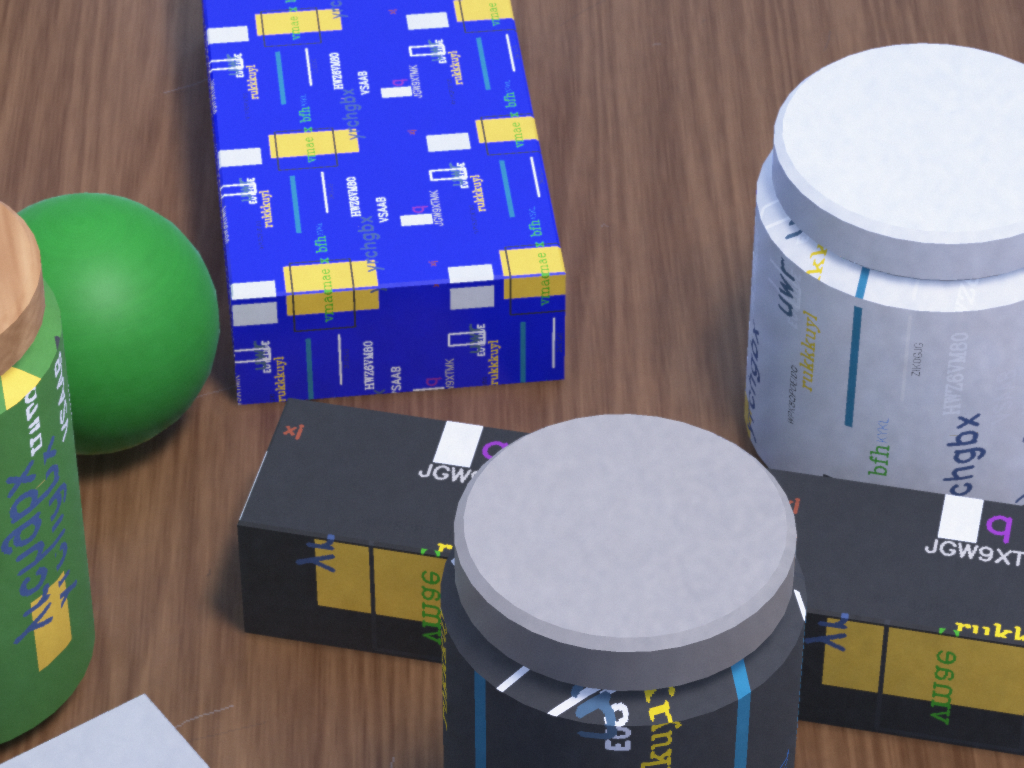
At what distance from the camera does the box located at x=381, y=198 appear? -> 94.8 centimeters
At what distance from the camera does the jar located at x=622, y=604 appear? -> 71.3 centimeters
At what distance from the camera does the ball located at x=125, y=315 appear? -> 88.6 centimeters
